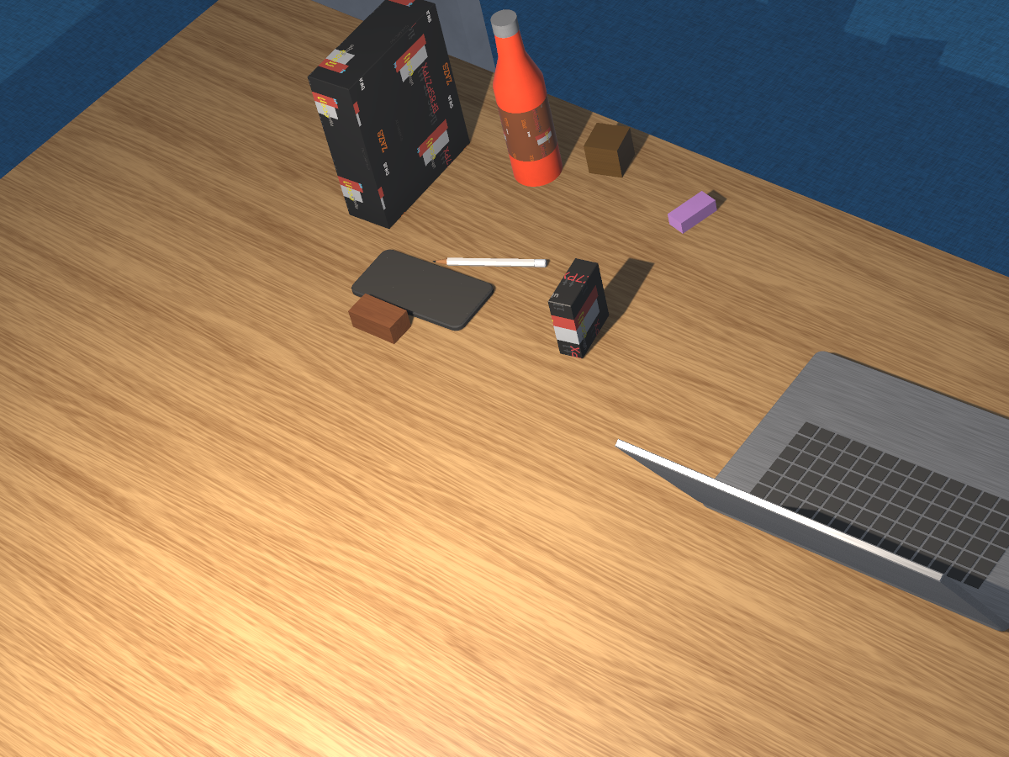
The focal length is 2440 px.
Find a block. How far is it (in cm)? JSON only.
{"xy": [609, 150], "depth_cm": 286.6}
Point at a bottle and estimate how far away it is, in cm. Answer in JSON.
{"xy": [524, 107], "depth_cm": 282.2}
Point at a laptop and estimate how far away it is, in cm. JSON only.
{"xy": [874, 484], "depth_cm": 248.1}
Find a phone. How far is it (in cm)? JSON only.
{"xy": [424, 289], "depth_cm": 280.8}
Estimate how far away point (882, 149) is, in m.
3.755
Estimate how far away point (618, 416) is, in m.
2.627
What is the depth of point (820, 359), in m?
2.615
